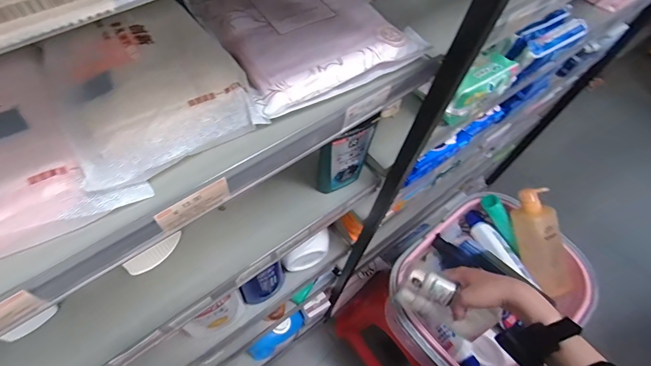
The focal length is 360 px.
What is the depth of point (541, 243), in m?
0.75
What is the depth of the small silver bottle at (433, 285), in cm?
58.9
